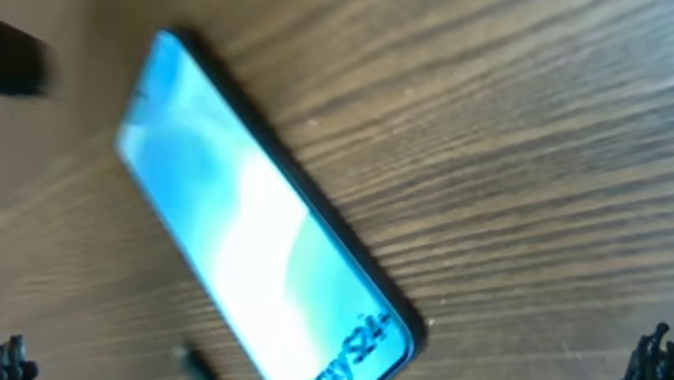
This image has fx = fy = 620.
Distance of point 365,105 from the lens (centimetres)?
=> About 20 centimetres from the camera.
Estimate depth: point 31,135. Measure in centimetres.
=> Point 31,135 sits about 36 centimetres away.
Work out how much farther point 255,295 lies from the camera than point 380,111 does. Measure in centimetres.
=> Just about 4 centimetres.
Which object has the greater depth, point 230,344 or point 255,101?
=> Farther: point 230,344
